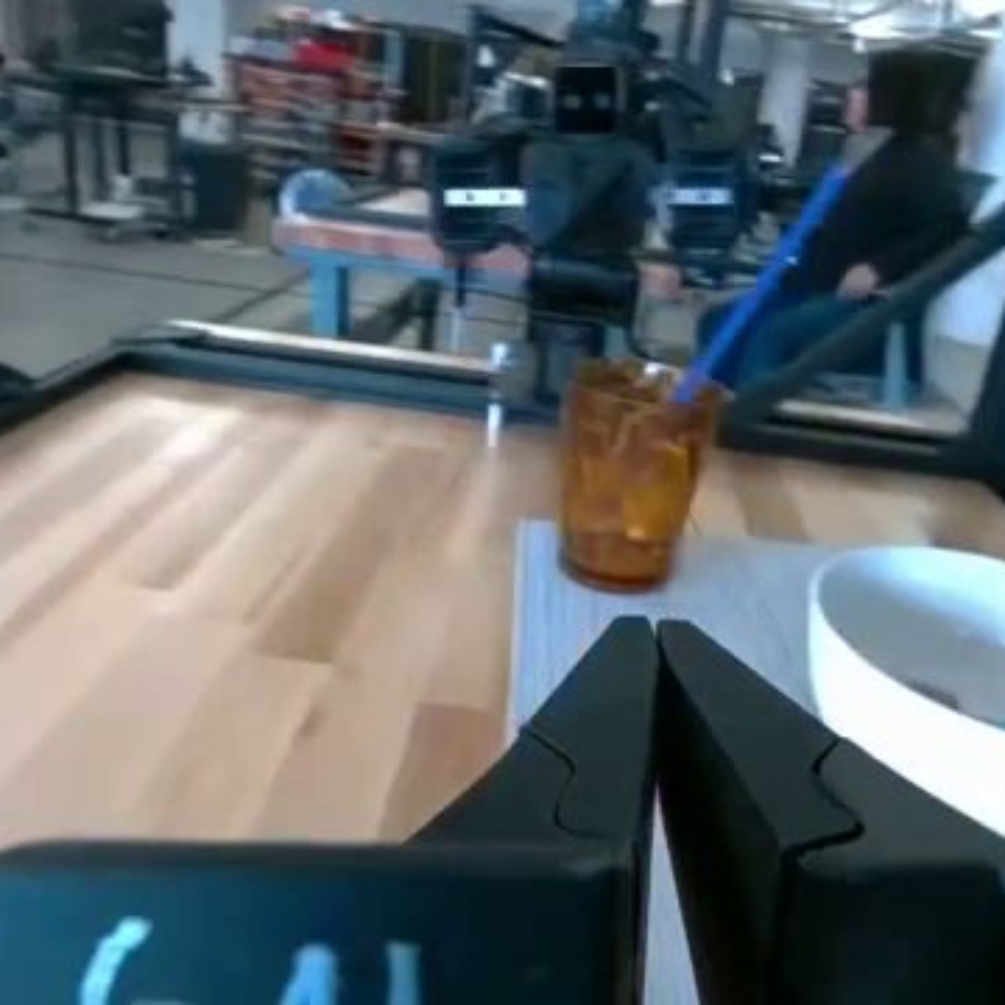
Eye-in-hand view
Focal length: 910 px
### the cup at pixel <637, 436>, width
A rough figure will do. Reply in plain English.
Best guess: 8 centimetres.

### If you measured the cup at pixel <637, 436> with a tape, what would you get along its longest side? A rough figure will do. Reply in plain English.
Around 13 centimetres long.

### I want to know how far the white bowl is from the camera. A rough figure will do. Reply in plain English.
Roughly 43 centimetres.

